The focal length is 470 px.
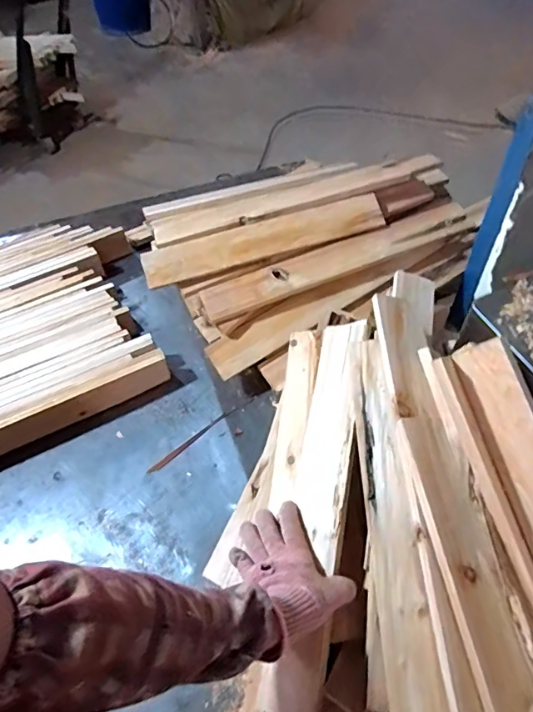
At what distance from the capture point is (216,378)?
858mm

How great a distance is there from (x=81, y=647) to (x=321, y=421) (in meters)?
0.42

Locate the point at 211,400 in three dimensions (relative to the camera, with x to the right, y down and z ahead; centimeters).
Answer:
(-9.8, 7.9, 83.5)

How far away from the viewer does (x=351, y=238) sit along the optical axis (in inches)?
34.14

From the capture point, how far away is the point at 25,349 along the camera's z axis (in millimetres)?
856

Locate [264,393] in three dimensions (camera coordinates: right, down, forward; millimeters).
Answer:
(-4, 68, 842)

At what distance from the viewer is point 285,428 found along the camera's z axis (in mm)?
694

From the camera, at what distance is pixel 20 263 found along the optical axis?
1002mm

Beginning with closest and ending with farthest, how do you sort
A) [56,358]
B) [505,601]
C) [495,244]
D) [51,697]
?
[51,697] → [505,601] → [495,244] → [56,358]

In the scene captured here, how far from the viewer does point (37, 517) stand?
0.73 m

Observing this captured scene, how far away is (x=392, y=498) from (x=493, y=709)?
21.3cm

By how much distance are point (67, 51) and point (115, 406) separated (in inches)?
92.57

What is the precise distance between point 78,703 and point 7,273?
0.89 metres

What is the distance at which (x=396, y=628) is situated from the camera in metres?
0.50

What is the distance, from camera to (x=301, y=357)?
0.74 m

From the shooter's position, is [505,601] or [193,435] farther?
[193,435]

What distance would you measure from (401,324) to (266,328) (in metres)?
0.26

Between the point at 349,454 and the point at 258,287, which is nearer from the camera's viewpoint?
the point at 349,454

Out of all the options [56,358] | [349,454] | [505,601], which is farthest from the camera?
[56,358]

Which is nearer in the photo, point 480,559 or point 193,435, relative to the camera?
point 480,559

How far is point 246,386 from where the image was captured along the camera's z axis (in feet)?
2.78

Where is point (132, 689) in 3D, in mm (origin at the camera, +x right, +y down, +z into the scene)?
(-97, 240, 339)

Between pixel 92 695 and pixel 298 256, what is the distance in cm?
70.0
